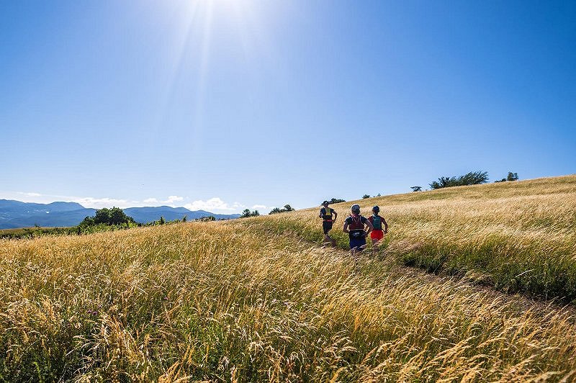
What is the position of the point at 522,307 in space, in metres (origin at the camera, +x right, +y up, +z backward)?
(4.71, -2.34, -5.04)

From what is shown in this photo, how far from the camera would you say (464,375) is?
2393mm

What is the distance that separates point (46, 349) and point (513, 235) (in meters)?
11.2

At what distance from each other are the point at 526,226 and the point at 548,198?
36.6 feet

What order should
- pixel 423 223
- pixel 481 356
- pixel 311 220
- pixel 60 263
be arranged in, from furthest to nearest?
1. pixel 311 220
2. pixel 423 223
3. pixel 60 263
4. pixel 481 356

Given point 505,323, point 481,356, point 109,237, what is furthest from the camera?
point 109,237

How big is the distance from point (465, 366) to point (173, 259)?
560 centimetres

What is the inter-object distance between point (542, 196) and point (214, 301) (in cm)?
2682

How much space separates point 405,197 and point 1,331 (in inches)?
1951

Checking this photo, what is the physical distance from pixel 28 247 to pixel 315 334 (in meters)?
7.70

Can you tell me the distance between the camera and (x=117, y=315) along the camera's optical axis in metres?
3.16

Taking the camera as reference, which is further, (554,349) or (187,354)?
(554,349)

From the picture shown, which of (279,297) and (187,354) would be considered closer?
(187,354)

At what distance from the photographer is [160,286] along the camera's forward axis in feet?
12.4

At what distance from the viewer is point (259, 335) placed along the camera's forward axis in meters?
2.77

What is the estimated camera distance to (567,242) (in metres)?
7.11

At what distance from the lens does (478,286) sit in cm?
632

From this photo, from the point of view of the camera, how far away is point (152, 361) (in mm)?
2490

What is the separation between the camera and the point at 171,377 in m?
2.23

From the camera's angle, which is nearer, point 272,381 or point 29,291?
point 272,381

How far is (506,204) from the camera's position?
1720 cm

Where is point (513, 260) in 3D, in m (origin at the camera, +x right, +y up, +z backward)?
(6.17, -1.89, -6.87)

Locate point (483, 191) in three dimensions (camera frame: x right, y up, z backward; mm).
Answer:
(28020, -52, -35875)
